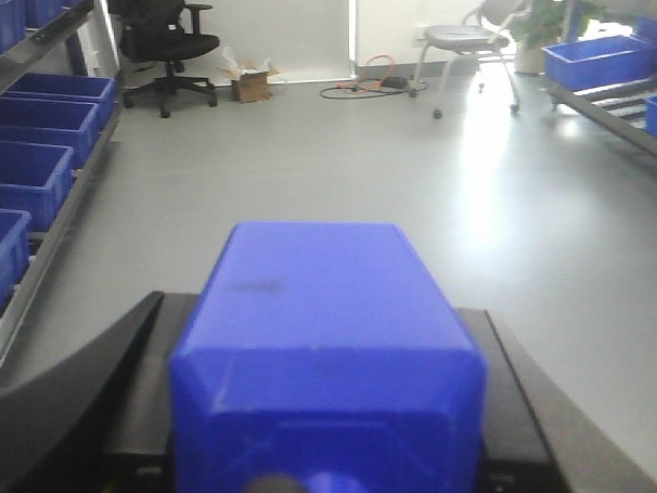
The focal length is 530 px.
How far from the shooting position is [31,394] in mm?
75

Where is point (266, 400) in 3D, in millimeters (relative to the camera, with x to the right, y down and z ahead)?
(-8, 19, 68)

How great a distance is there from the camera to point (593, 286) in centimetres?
178.5

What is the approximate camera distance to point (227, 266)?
0.095 m

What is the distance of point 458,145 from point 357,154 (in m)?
0.535

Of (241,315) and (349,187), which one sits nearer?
(241,315)

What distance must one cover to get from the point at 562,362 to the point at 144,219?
161.4 cm

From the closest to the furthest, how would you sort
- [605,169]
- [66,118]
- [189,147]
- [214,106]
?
[66,118]
[605,169]
[189,147]
[214,106]

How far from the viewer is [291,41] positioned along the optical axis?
370.5 centimetres

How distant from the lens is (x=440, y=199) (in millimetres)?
2314

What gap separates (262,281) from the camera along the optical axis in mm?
90

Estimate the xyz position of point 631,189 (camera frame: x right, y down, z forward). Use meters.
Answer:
(1.301, -0.250, 2.356)

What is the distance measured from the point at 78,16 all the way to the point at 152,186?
0.779 metres

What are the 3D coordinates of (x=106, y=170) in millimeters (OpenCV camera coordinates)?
(-1088, -374, 2599)

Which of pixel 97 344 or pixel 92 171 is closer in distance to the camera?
pixel 97 344

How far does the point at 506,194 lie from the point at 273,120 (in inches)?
57.93

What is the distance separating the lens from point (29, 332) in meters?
1.618

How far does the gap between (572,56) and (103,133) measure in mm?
2521

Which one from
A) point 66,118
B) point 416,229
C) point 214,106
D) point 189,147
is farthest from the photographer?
point 214,106

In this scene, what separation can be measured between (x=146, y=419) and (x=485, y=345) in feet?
0.187

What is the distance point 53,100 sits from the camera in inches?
91.03

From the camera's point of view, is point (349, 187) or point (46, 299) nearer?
point (46, 299)

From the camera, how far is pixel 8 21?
58.53 inches
